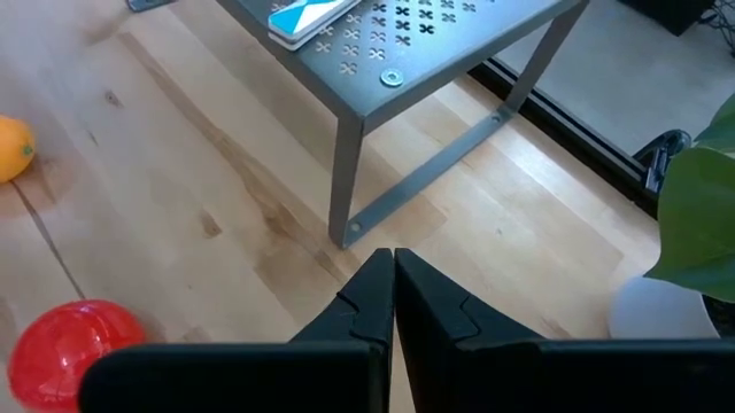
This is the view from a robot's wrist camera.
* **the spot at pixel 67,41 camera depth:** 0.321 m.
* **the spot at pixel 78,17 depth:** 0.337 m.
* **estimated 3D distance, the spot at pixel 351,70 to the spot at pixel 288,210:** 0.140 m.
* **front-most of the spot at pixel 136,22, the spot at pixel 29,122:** The spot at pixel 29,122.
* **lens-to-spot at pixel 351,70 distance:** 0.153 m.
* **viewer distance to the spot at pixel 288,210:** 0.270 m.
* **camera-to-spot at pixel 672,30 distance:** 2.028 m.
